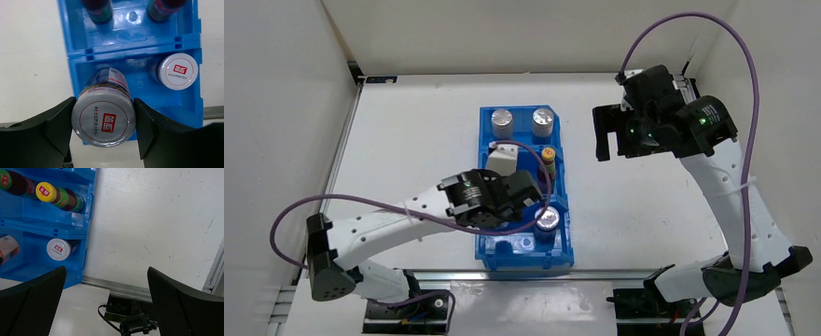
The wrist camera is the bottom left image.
### How far should I advance the hand so its fingertips are level with the metal rail at (x=115, y=287), in centimeters?
Approximately 13.5 cm.

### How far would the fingers have to move in a straight line to touch the bin at (x=89, y=220), in centimeters?
26.9 cm away.

### How far is the metal rail at (x=115, y=287) displaced sideways from the gripper fingers, in centimeters?
It's 1.8 cm to the right.

